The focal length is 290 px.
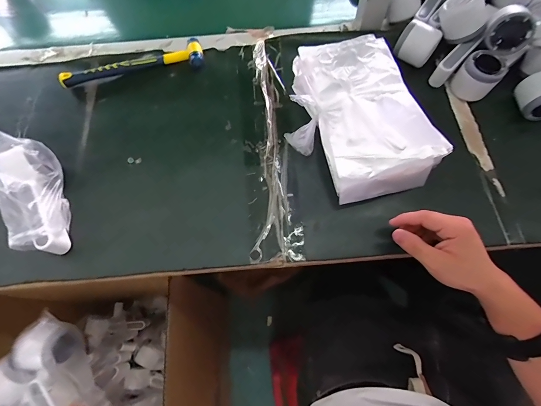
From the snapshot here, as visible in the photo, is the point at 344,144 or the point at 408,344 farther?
the point at 408,344

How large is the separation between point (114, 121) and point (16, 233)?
0.733 feet

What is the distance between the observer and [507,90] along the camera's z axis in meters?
0.48

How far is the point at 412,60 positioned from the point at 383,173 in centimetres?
24.6

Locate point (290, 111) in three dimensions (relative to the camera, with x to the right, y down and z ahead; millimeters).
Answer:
(32, -147, 469)

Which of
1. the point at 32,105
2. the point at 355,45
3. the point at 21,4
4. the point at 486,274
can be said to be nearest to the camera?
the point at 486,274

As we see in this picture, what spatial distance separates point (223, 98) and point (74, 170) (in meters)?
0.27

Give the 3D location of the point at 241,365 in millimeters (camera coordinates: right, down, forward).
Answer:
(-99, 562, 1008)

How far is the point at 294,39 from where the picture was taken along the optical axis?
0.52 meters

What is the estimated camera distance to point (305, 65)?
43.6 centimetres

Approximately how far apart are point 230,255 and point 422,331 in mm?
366

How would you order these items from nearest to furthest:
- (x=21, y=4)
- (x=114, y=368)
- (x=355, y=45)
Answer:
(x=355, y=45) < (x=114, y=368) < (x=21, y=4)

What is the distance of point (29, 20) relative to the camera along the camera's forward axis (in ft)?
4.97

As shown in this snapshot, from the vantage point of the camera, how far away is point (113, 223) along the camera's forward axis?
49.5 centimetres

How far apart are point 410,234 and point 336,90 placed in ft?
0.73

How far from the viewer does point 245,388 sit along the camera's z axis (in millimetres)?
982

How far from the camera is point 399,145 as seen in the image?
0.39 m

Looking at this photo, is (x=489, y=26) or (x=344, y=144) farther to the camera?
(x=489, y=26)

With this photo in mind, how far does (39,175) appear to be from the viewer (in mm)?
400

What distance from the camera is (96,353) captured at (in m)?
0.77

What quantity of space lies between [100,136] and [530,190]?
670 millimetres

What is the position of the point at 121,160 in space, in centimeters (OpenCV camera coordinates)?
(-25.1, -7.1, 49.0)

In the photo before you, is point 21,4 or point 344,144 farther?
point 21,4
